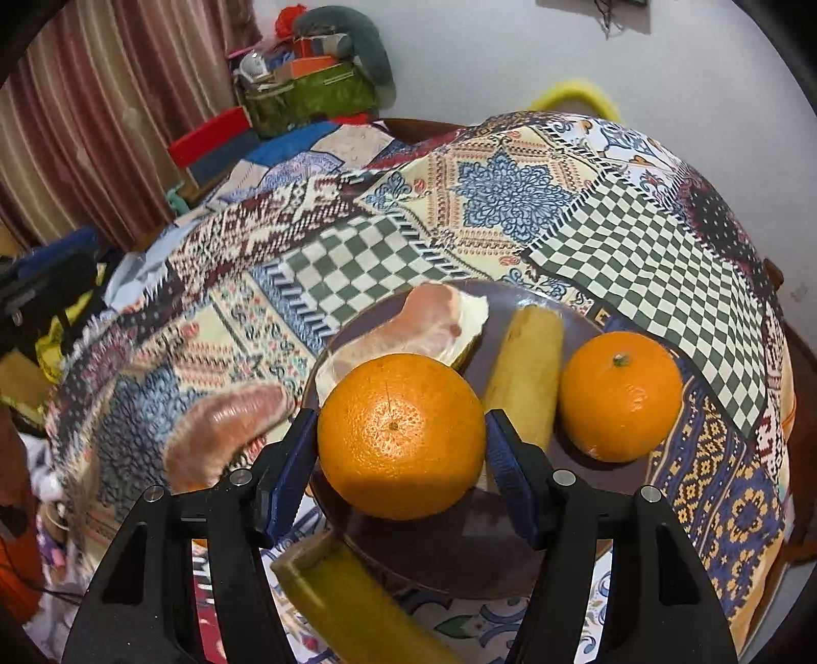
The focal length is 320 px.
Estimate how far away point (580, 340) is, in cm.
16.7
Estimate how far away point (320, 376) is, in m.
0.16
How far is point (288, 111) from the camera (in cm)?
110.6
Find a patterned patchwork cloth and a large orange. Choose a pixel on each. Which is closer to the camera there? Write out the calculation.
Patterned patchwork cloth: pixel (580, 211), depth ≈ 26.0 cm
Large orange: pixel (401, 427), depth ≈ 9.6 cm
Depths: 9.6 < 26.0
Answer: large orange
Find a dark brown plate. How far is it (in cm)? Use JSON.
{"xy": [466, 552], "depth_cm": 11.3}
